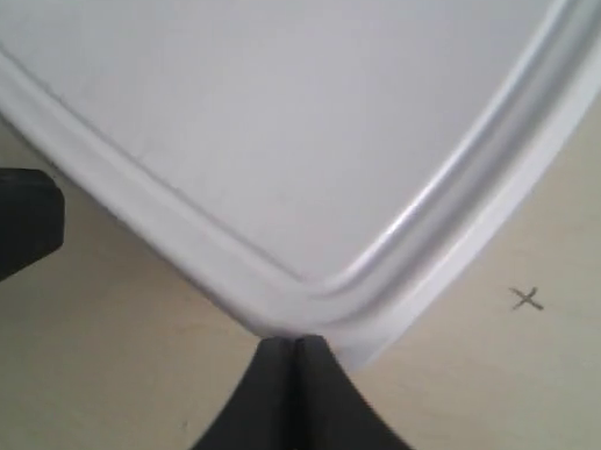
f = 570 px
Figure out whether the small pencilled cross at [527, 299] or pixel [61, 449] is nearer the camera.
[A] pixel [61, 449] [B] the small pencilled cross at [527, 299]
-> B
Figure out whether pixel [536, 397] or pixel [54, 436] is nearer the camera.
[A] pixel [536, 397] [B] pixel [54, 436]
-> A
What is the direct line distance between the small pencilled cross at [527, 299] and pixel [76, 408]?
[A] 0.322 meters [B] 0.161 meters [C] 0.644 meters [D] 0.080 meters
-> B
